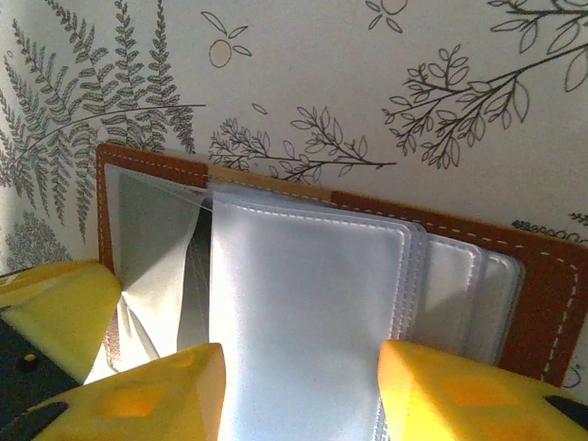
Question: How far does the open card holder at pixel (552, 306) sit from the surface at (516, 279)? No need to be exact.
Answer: 9mm

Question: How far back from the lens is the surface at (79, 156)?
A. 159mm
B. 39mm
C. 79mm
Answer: A

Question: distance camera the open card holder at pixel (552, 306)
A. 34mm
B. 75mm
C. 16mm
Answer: B

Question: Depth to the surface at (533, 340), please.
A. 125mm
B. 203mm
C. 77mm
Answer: C

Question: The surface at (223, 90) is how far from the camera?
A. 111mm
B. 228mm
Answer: A

